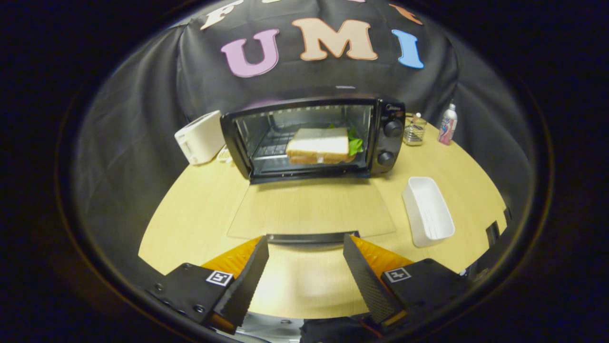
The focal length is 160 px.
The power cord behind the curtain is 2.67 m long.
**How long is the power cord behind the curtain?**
2.67 m

**Please report the distance between the lens and the spot at (x=357, y=263). (in inches) Use a full sentence.**
Measured from the camera, the spot at (x=357, y=263) is 3.9 inches away.

**I want to know how far the door handle near (x=307, y=237) is from the camera. (in inches) Use a full sentence.**
The door handle near (x=307, y=237) appears at a camera distance of 8.4 inches.

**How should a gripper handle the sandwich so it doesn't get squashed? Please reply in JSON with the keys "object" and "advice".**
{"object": "sandwich", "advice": "Grip it gently from the sides with light pressure and keep it level so the filling stays in."}

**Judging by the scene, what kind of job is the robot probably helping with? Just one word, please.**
Cooking

**Along the viewing direction, how far away is the spot at (x=424, y=194)? (in inches) Use a full sentence.**
Seen from the camera, the spot at (x=424, y=194) lies at a depth of 10.5 inches.

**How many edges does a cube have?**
A cube has twelve edges.

**Let me know the depth of the spot at (x=412, y=252). (in inches) Use a full sentence.**
From the viewpoint of this photo, the spot at (x=412, y=252) is 7.3 inches away.

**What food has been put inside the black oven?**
A sandwich

